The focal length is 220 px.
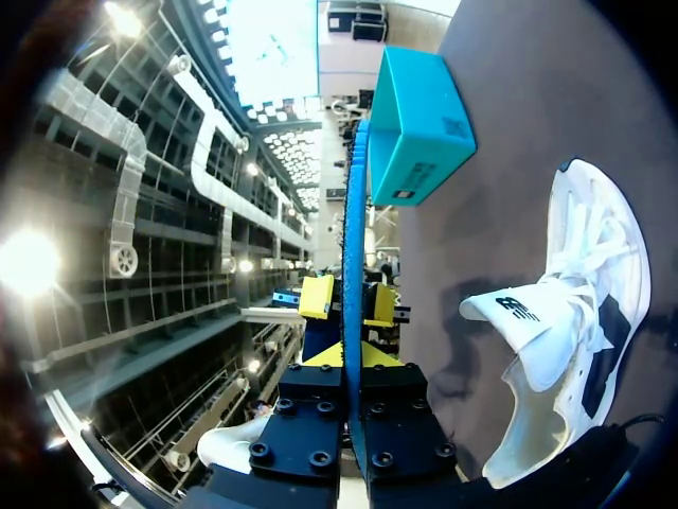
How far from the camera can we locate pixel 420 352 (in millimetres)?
639

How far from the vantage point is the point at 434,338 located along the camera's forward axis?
1.754 ft

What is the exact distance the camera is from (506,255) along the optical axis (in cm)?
27.1

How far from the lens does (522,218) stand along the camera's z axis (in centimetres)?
23.1

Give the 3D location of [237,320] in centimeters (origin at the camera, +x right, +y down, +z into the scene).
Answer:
(-357.0, 184.4, 603.9)

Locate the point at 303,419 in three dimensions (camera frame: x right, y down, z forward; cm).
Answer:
(-1.7, 5.3, 6.0)

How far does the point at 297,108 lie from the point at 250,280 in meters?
5.927

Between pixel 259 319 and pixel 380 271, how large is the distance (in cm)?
466.6

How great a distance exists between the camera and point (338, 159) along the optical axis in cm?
692.2

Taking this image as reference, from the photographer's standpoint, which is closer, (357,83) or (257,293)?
(357,83)

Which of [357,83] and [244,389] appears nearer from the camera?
[357,83]

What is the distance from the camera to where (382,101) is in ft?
1.756

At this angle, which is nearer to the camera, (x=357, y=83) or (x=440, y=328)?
(x=440, y=328)

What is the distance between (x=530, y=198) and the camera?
0.212 meters

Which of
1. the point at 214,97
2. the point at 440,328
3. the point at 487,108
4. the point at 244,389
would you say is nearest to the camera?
the point at 487,108

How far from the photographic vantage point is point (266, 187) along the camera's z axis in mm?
7541

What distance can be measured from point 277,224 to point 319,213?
1.725 m

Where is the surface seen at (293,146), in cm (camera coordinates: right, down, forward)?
(-210.3, -400.4, 692.4)

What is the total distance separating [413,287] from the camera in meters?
0.727

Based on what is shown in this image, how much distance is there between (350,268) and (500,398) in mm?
351

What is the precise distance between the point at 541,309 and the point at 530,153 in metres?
0.240

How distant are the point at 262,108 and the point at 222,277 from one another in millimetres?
5468

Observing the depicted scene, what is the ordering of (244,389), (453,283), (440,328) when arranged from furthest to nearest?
(244,389) → (440,328) → (453,283)
